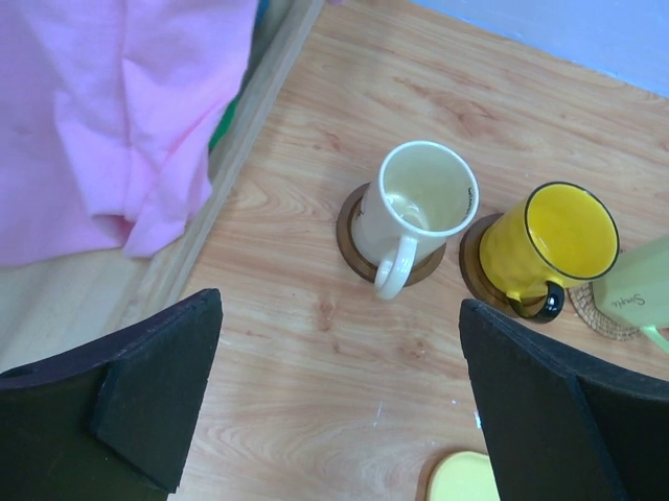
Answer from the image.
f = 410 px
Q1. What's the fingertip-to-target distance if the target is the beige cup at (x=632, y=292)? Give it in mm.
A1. Around 339 mm.

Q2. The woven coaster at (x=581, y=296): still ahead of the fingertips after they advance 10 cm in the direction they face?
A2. Yep.

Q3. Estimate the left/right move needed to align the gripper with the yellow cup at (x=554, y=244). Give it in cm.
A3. Right 20.8 cm.

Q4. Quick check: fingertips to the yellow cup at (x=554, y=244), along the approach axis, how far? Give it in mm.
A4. Around 188 mm.

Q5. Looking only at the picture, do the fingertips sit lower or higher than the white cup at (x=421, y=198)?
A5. Lower.

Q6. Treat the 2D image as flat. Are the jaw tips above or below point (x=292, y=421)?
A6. Above.

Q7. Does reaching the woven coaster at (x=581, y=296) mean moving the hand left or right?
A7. Right.

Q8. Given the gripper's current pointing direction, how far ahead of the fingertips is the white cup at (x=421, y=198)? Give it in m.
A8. Around 0.210 m.

